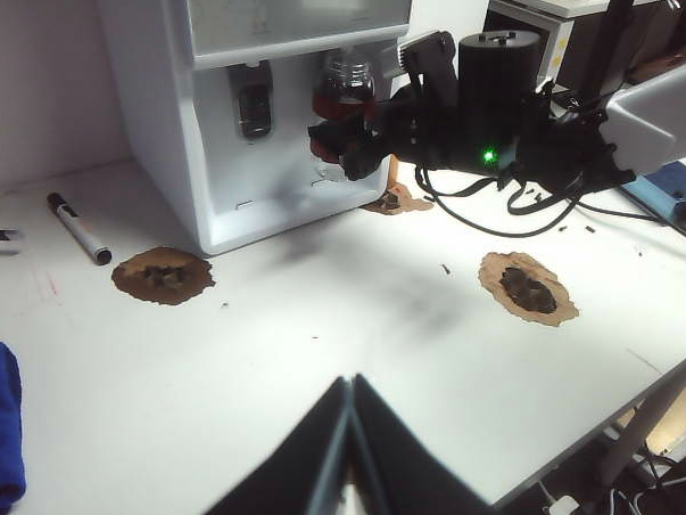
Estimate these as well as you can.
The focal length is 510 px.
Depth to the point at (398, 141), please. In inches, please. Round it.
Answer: 19 inches or so.
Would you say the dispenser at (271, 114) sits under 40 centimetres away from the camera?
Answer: No
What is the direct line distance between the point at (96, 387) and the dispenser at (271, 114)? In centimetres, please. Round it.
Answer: Just about 30 centimetres.
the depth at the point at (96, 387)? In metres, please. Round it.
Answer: Roughly 0.45 metres.
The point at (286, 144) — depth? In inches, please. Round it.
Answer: I'd say 24 inches.
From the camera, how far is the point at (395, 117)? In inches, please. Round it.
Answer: Approximately 19 inches.
